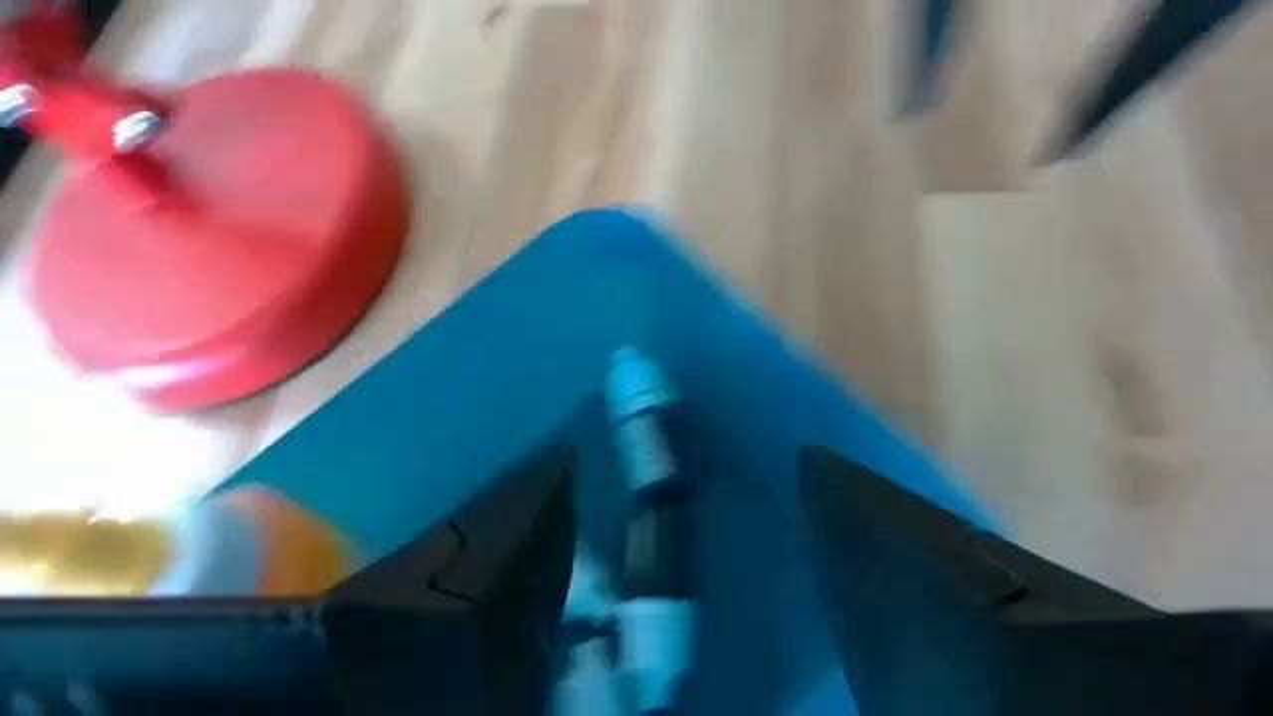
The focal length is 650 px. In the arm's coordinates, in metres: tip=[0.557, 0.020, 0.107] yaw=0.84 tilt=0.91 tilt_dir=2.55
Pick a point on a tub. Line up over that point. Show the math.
Tub: pixel (458, 430)
Going straight down, the gripper lands at: (729, 586)
Offset right in the picture ≈ -0.072 m
Offset up in the picture ≈ 0.038 m
Picture right, in the arm's axes = (cos(yaw), sin(yaw)) = (cos(0.84), sin(0.84)) = (0.667, 0.745)
Picture up, in the arm's axes = (-sin(yaw), cos(yaw)) = (-0.745, 0.667)
Move = offset right · picture right + offset up · picture up = -0.072 · (0.667, 0.745) + 0.038 · (-0.745, 0.667) = (-0.076, -0.028) m
Goal = tip + move = (0.557, 0.020) + (-0.076, -0.028) = (0.481, -0.008) m
Length of the move = √((-0.076)² + (-0.028)²) = 0.081 m
Lined up before the move (within 0.02 m)? 0.081 ≥ 0.02, so no
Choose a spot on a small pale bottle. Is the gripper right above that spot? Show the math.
Small pale bottle: pixel (641, 448)
Going straight down, the gripper lands at: (729, 586)
Offset right in the picture ≈ -0.021 m
Offset up in the picture ≈ 0.034 m
Picture right, in the arm's axes = (cos(yaw), sin(yaw)) = (cos(0.84), sin(0.84)) = (0.667, 0.745)
Picture up, in the arm's axes = (-sin(yaw), cos(yaw)) = (-0.745, 0.667)
Move = offset right · picture right + offset up · picture up = -0.021 · (0.667, 0.745) + 0.034 · (-0.745, 0.667) = (-0.039, 0.007) m
Goal = tip + move = (0.557, 0.020) + (-0.039, 0.007) = (0.518, 0.027) m
Length of the move = √((-0.039)² + 0.007²) = 0.040 m
Lined up (within 0.02 m)? 0.040 ≥ 0.02, so no
